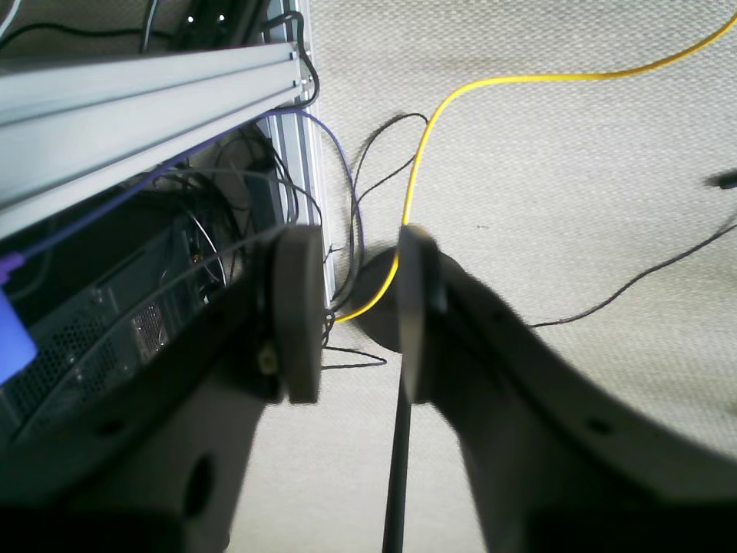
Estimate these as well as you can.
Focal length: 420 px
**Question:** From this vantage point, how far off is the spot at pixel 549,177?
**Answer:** 19.0 inches.

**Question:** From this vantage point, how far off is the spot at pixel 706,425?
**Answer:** 24.3 inches.

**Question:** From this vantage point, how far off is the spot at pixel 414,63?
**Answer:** 17.5 inches.

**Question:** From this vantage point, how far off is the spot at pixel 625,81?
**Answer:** 16.7 inches.

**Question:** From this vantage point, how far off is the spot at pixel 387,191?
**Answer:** 20.5 inches.

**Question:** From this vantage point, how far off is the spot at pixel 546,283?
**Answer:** 21.5 inches.

